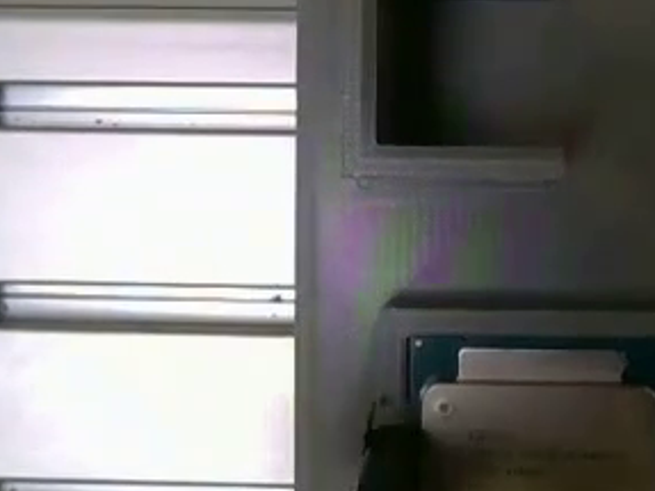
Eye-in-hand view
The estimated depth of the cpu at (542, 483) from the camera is 158 mm.
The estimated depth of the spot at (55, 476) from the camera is 194 mm.
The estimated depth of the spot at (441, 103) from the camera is 166 mm.
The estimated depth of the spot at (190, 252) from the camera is 185 mm.
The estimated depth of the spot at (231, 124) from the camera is 181 mm.
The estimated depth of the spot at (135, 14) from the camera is 182 mm.
